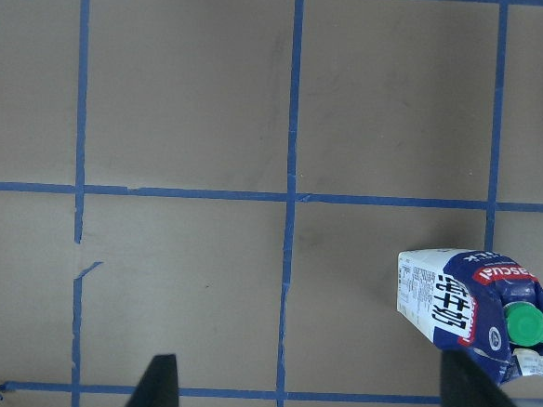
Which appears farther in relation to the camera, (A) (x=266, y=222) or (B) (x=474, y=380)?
(A) (x=266, y=222)

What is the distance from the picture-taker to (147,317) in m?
0.509

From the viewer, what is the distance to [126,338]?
1.674ft

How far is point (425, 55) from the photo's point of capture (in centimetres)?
49.2

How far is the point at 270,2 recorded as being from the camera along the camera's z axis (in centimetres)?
48.8

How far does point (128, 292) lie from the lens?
507 mm

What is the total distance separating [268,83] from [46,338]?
397 millimetres

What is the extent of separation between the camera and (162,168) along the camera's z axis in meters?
0.499

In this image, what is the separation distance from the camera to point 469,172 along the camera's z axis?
19.74 inches

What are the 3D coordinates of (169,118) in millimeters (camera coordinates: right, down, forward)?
(-117, -98, 496)

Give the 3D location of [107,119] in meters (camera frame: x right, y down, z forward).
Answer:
(-0.188, -0.097, 0.495)

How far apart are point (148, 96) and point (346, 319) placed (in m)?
0.348

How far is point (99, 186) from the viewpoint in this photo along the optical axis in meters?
0.500

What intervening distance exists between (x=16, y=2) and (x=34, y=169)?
0.623ft

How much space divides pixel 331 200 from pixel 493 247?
0.662ft

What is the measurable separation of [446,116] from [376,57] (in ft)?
0.353

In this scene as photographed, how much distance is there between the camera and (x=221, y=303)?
20.02 inches

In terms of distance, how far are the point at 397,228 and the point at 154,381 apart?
0.422 metres

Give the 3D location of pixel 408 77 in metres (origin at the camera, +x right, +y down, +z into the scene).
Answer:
(0.159, -0.146, 0.494)

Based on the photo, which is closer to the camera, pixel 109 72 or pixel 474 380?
pixel 474 380
